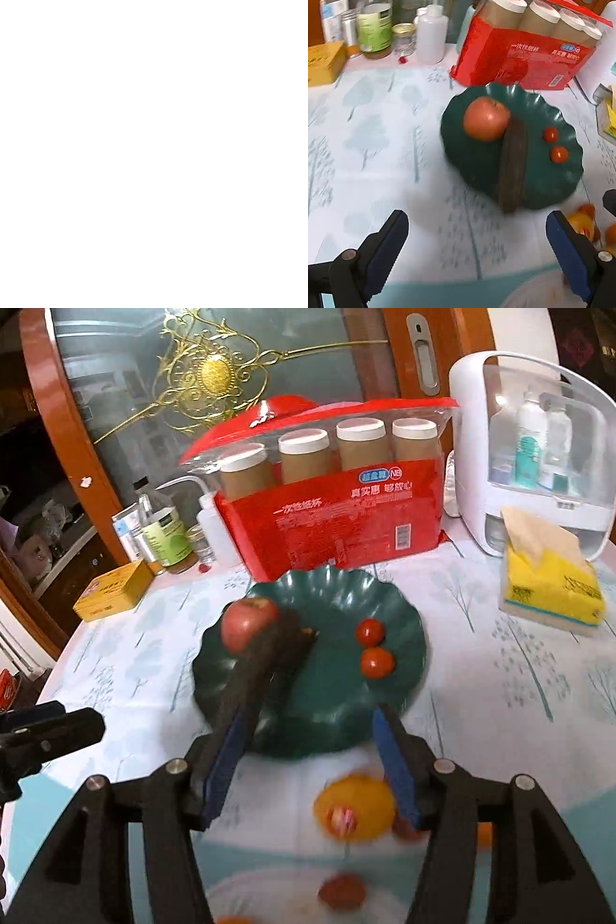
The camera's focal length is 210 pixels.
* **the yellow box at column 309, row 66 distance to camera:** 301 mm.
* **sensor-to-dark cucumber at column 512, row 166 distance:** 235 mm.
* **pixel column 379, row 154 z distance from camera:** 282 mm.
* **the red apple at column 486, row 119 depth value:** 278 mm.
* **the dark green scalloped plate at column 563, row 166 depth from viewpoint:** 315 mm.
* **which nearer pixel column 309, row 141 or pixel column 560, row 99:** Pixel column 309, row 141.
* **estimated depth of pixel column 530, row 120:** 360 mm.
